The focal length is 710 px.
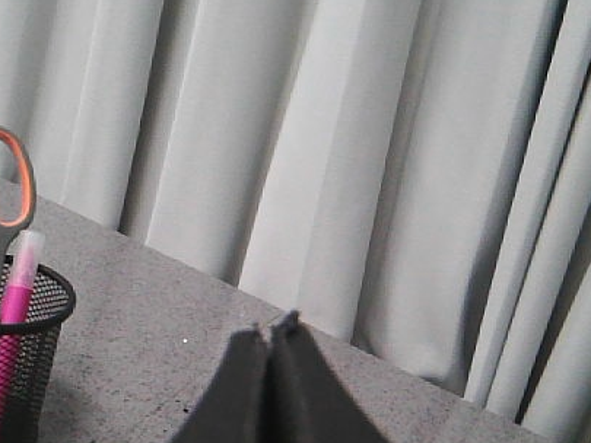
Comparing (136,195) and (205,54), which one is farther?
(136,195)

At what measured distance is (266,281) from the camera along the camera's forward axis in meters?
0.729

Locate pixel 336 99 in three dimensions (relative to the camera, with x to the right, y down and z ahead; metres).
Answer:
(0.038, -0.113, 0.656)

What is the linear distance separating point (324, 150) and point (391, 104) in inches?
3.02

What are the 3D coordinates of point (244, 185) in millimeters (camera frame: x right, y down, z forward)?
(-53, -37, 741)

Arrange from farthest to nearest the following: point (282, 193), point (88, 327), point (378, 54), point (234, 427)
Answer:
point (282, 193), point (378, 54), point (88, 327), point (234, 427)

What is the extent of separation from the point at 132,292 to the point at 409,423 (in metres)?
0.270

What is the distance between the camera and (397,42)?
0.650m

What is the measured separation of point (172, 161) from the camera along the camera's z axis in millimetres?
733

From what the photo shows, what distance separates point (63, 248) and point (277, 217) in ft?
0.697

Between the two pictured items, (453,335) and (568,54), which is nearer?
(568,54)

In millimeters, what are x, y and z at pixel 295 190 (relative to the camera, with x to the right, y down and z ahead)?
(0, -31, 696)

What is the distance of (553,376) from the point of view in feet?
2.159

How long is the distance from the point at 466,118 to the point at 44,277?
1.323ft

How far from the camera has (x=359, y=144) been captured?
0.665m

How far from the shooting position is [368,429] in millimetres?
83

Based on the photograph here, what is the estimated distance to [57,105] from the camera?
0.809m

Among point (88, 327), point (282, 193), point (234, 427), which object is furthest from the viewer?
point (282, 193)

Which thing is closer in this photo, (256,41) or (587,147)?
(587,147)

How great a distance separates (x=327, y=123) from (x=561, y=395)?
32.1 centimetres

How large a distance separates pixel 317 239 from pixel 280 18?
0.221m

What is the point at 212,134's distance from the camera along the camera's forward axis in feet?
2.341

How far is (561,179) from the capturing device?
0.622 metres
